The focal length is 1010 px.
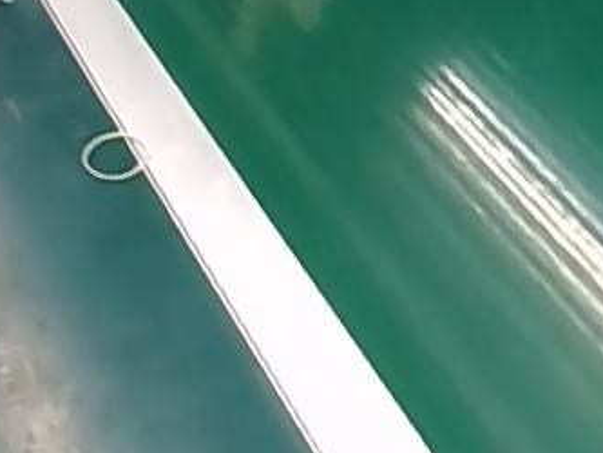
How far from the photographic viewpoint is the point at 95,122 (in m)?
0.512

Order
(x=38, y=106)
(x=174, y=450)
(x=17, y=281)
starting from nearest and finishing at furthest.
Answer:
(x=174, y=450), (x=17, y=281), (x=38, y=106)

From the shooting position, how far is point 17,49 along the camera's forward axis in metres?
0.543

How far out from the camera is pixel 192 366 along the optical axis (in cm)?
41.3

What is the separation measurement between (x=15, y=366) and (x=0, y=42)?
0.213 meters

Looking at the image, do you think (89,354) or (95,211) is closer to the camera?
(89,354)

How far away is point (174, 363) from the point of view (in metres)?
0.413

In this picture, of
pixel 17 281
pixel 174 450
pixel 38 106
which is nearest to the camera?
pixel 174 450

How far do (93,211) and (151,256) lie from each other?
44 millimetres

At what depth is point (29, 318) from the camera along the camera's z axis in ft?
1.410

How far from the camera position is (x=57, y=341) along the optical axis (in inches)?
16.69

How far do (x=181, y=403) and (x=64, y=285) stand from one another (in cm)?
8.0

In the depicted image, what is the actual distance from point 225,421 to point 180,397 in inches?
0.83

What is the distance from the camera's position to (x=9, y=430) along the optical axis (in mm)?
392

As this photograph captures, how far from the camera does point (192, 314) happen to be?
42.3cm

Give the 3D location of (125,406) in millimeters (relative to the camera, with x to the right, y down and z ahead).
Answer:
(-70, 72, 403)

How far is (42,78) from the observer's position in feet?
1.753

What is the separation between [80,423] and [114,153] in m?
0.151

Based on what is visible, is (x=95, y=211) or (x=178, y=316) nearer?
(x=178, y=316)

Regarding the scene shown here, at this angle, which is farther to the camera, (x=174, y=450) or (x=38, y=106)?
(x=38, y=106)

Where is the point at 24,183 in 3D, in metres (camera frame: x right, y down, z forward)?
(-0.135, -0.021, 0.486)

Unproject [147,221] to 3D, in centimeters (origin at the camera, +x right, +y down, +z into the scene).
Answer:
(-7.1, -0.2, 46.5)
